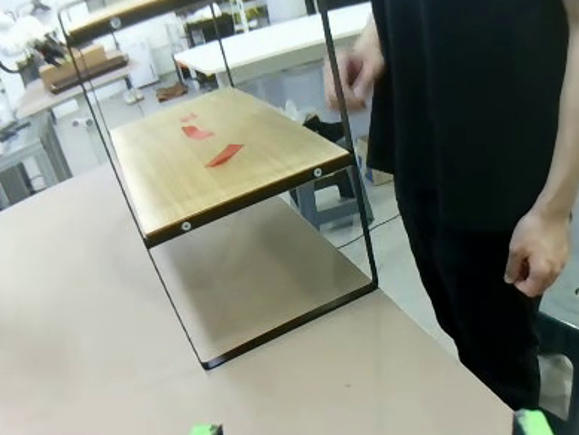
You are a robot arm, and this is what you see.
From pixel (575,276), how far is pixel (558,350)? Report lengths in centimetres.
19
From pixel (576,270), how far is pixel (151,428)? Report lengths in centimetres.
106
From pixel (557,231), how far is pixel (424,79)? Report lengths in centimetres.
26
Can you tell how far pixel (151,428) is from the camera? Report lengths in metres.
0.47
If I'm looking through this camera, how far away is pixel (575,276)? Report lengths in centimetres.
112
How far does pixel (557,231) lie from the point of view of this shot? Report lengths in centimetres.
57
